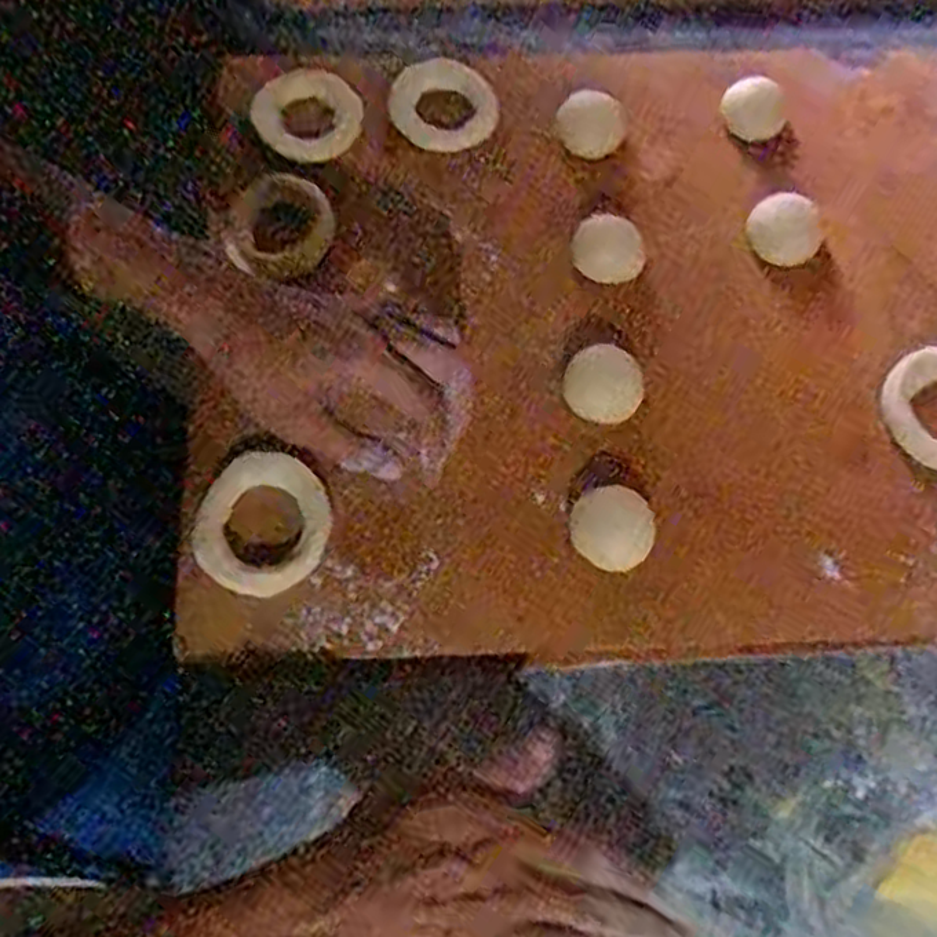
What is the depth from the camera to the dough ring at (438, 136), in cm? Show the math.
Edges: (388, 104), (499, 105)
Actual size parallel to the image plane ≈ 7.6 cm
Size in pixels = √((499 - 388)² + (105 - 104)²) = 111 px
Focal length ≈ 910 px
Depth = focal length × actual size / size in pixels = 910 × 7.6 / 111 = 62.3 cm
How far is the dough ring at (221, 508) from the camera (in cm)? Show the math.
Edges: (261, 451), (261, 598)
Actual size parallel to the image plane ≈ 8.2 cm
Size in pixels = 598 - 451 = 147 px
Depth = focal length × actual size / size in pixels = 910 × 8.2 / 147 = 50.8 cm
